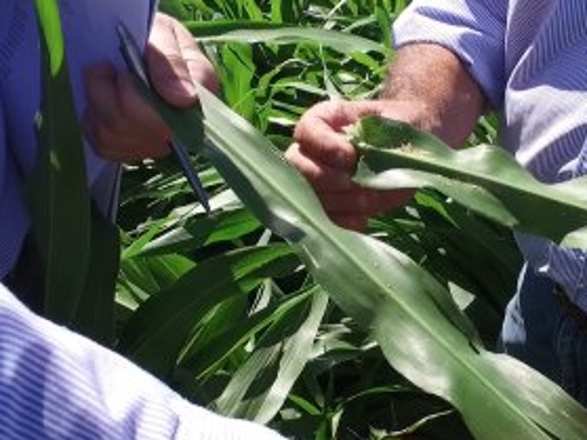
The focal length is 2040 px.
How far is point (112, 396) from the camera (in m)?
1.05
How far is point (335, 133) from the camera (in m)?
1.35
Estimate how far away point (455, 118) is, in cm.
145.5
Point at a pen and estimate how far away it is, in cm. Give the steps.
Position in the image: (173, 144)
Endpoints: (116, 24), (209, 213)
Apparent size = √((209 − 116)² + (213 − 24)²) = 211 px
Real size ≈ 13.5 cm
Depth = focal length × real size / apparent size = 2040 × 13.5 / 211 = 130.5 cm
